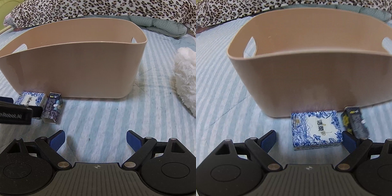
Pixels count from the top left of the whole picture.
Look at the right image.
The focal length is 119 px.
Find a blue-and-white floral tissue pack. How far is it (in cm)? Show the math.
Pixel: (317, 129)
Opposite edges: (291, 132), (340, 128)
Size in pixels = sqrt((340 - 291)^2 + (132 - 128)^2) = 49 px
True size: about 6.1 cm
Depth = focal length * true size / size in pixels = 119 * 6.1 / 49 = 14.8 cm
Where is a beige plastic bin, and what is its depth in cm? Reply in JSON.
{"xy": [325, 78], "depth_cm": 10.5}
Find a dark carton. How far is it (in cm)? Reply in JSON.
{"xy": [355, 122], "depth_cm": 15.1}
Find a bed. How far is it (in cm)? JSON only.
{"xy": [213, 98], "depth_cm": 17.8}
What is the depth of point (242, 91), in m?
0.194
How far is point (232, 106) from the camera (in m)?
0.176
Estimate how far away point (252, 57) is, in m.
0.075
